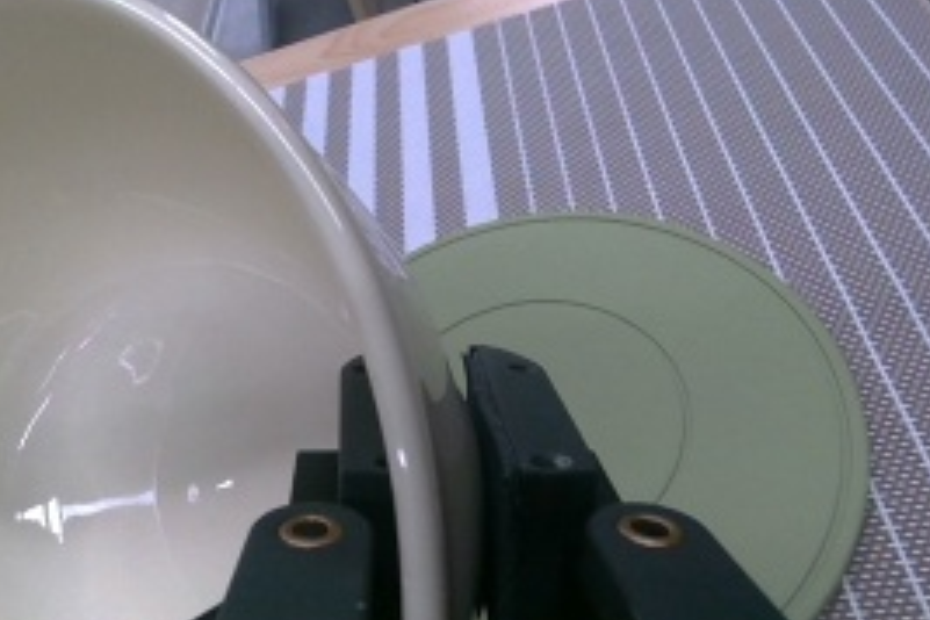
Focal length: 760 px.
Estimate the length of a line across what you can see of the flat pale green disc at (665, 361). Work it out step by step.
Actual size ≈ 13.8 cm
Edge pixels: (483, 226), (866, 511)
Size in the image = √((866 − 483)² + (511 − 226)²) = 477 px
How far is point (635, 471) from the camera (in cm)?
19.0
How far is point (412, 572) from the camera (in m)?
0.07
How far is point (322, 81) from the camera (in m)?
0.35
